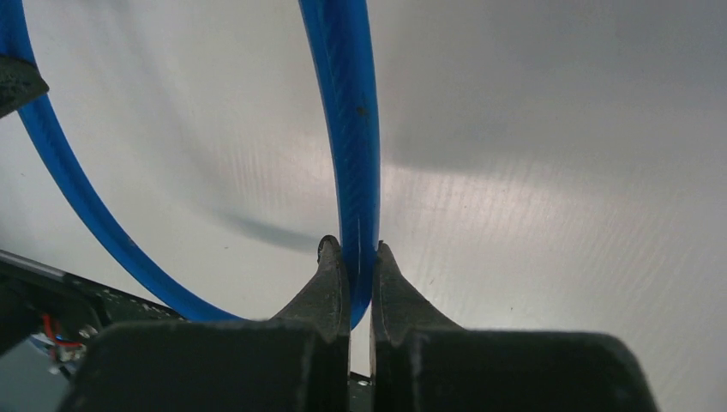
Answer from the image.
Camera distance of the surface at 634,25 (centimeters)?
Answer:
It's roughly 12.5 cm from the lens.
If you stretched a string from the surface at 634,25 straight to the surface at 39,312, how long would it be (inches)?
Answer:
approx 19.2 in
